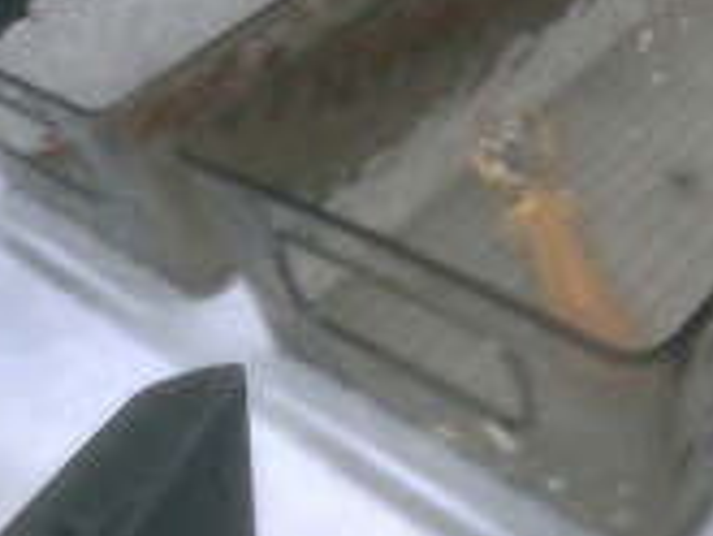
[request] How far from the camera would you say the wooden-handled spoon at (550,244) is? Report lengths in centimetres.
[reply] 29.4 centimetres
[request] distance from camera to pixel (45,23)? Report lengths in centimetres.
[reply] 42.3 centimetres
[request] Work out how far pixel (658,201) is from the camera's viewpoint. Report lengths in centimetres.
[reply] 30.9 centimetres
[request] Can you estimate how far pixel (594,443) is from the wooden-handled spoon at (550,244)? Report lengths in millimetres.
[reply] 110 millimetres
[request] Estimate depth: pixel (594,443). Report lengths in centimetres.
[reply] 19.5 centimetres
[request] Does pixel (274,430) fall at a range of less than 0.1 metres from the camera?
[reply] no
